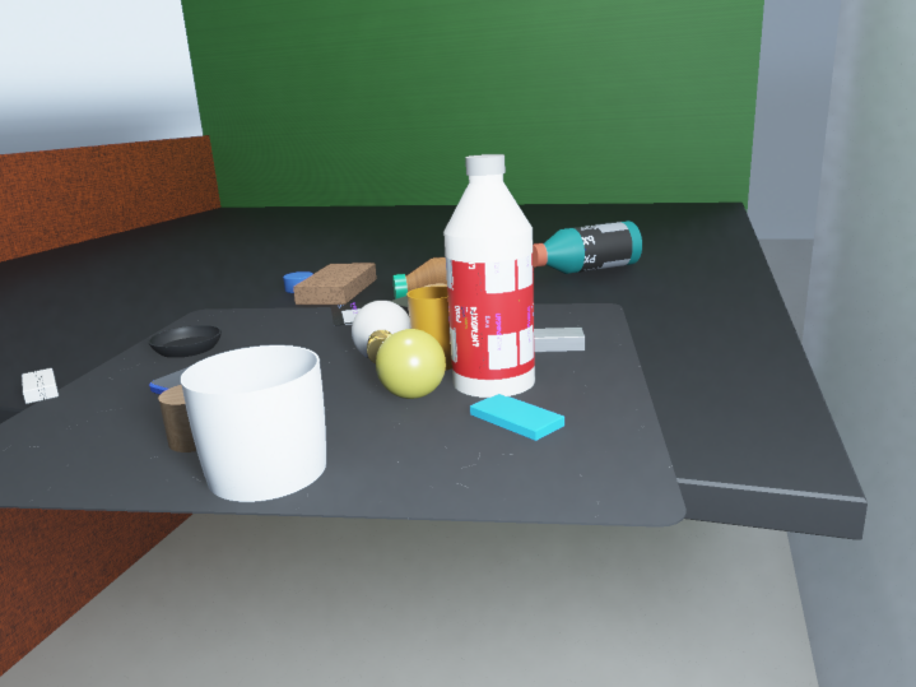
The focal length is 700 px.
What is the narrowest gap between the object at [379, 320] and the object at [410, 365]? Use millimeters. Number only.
9
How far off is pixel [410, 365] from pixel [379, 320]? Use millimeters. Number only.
100
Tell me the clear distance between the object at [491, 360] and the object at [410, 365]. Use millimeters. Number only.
9
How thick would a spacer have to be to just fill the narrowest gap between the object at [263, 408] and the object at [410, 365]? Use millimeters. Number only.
76
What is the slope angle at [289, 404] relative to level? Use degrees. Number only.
89
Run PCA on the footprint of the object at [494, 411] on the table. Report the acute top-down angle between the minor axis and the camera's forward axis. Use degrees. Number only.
47
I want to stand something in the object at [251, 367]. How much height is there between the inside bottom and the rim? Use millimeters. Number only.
72
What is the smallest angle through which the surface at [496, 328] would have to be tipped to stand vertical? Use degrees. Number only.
0
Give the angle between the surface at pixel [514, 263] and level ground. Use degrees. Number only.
90
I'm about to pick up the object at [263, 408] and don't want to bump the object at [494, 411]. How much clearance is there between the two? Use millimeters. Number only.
115
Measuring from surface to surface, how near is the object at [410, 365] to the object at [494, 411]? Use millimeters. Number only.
38
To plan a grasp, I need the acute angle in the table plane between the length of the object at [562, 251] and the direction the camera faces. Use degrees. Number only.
71
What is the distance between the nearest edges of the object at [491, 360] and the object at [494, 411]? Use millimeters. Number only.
11
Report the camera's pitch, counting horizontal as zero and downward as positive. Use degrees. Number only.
19
